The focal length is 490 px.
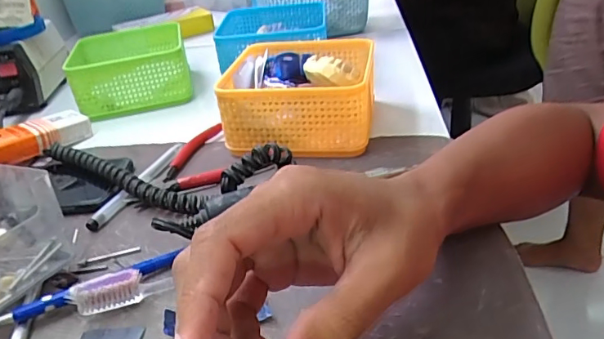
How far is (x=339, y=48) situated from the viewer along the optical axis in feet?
1.603

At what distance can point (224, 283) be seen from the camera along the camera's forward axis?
0.538ft

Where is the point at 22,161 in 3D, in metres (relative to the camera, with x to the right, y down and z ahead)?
(-0.262, -0.008, 0.450)

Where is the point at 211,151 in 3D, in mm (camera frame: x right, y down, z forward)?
(-84, -17, 452)

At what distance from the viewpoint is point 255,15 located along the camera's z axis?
0.648 m

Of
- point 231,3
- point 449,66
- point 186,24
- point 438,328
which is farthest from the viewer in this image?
point 449,66

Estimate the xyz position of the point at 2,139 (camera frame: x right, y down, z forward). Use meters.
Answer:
(-0.275, -0.028, 0.441)

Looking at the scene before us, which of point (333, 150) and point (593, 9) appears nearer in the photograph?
point (333, 150)

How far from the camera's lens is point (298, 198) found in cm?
18.9

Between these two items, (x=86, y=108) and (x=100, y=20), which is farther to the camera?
(x=100, y=20)

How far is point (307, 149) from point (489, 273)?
0.182 metres

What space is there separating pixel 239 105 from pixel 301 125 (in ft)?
0.176

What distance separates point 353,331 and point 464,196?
118 millimetres

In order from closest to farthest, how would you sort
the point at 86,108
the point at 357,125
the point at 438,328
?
the point at 438,328 → the point at 357,125 → the point at 86,108

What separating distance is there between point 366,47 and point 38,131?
1.088 ft

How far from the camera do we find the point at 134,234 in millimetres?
354

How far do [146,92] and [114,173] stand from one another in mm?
172

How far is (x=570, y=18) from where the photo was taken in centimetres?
99.2

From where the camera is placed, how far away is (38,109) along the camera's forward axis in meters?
0.570

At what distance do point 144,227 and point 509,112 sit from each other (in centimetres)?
28.2

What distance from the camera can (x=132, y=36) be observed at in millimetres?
630

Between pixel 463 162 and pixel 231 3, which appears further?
pixel 231 3

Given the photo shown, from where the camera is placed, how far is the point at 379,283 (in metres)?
0.187
